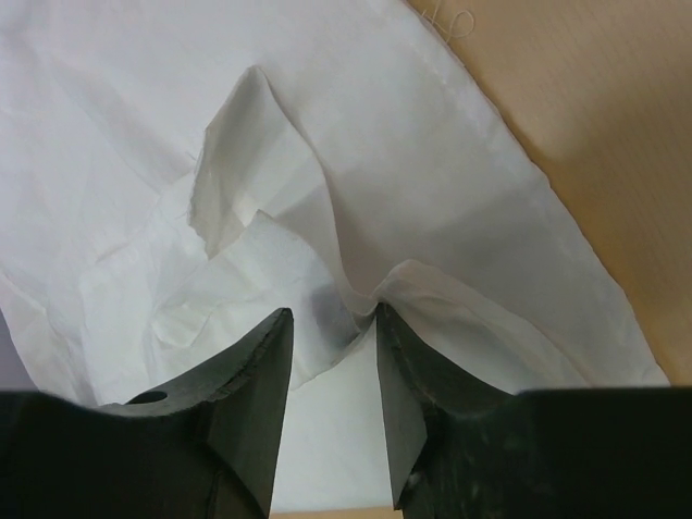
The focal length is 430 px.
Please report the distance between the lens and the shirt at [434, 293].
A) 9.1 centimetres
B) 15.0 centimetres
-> B) 15.0 centimetres
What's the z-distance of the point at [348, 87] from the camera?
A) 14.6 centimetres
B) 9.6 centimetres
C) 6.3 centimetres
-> A) 14.6 centimetres
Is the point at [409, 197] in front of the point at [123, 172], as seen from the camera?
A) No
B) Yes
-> B) Yes
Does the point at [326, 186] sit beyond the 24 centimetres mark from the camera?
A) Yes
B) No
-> B) No
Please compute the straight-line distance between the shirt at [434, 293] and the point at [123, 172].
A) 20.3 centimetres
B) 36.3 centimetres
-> A) 20.3 centimetres
